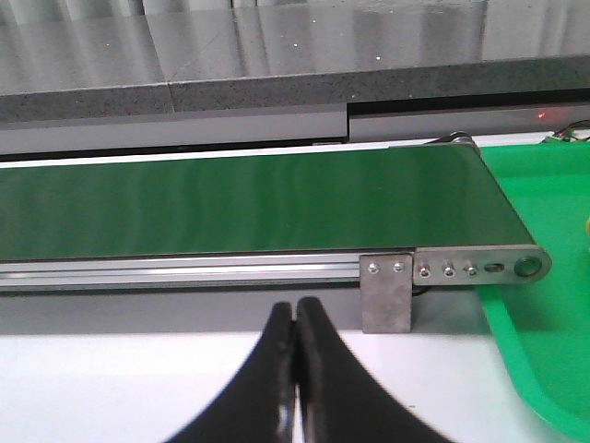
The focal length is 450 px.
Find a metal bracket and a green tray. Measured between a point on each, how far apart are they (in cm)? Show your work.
Metal bracket: at (386, 293), depth ≈ 30.5 cm
Green tray: at (544, 342), depth ≈ 29.9 cm
Gap across the image ≈ 10.6 cm
Depth gap = 30.5 - 29.9 = 0.6 cm
Distance = √(gap across the image² + depth gap²) = √(10.6² + 0.6²) = 10.6 cm
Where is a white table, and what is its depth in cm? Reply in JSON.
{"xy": [112, 389], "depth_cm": 31.2}
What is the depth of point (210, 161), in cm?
42.9
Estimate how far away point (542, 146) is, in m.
0.467
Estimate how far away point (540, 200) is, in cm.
44.1
